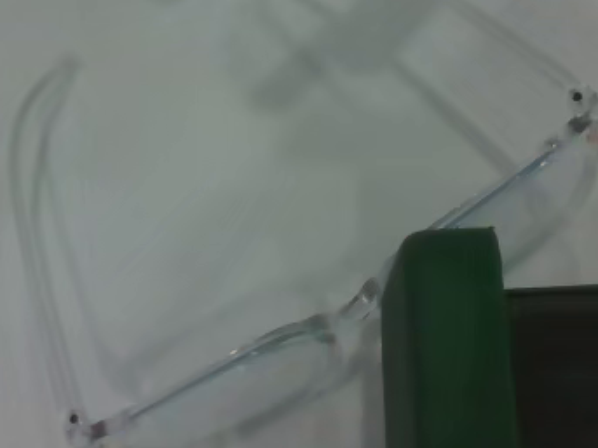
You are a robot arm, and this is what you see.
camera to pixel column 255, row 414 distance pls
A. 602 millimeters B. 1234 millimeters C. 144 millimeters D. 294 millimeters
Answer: D.
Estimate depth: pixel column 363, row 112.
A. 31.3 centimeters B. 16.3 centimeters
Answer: A.
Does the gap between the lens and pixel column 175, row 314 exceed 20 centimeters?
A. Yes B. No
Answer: A.
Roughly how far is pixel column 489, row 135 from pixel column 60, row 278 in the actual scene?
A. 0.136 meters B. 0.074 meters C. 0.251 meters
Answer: A.
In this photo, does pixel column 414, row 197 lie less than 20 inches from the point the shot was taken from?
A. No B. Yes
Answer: B.
